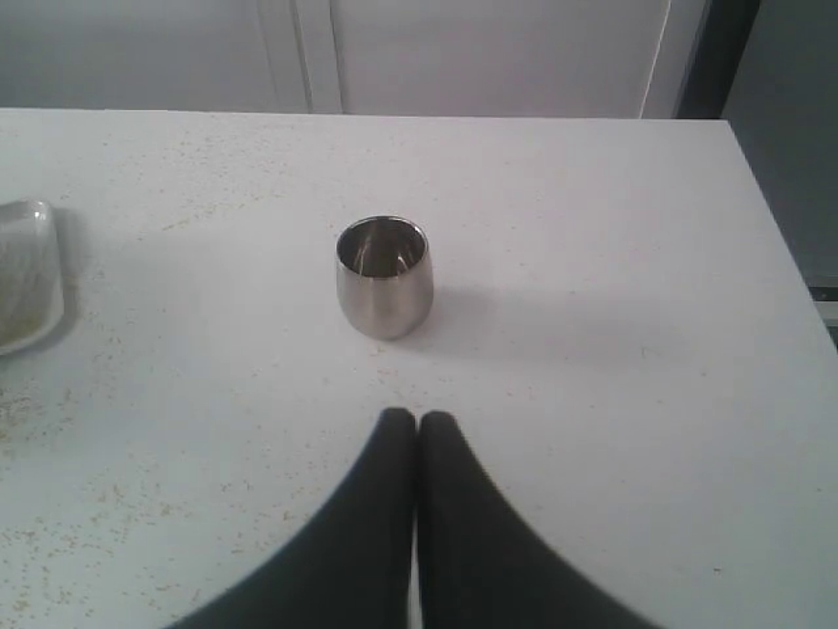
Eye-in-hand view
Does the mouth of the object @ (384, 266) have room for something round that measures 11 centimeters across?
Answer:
No
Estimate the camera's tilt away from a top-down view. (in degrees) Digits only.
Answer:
41
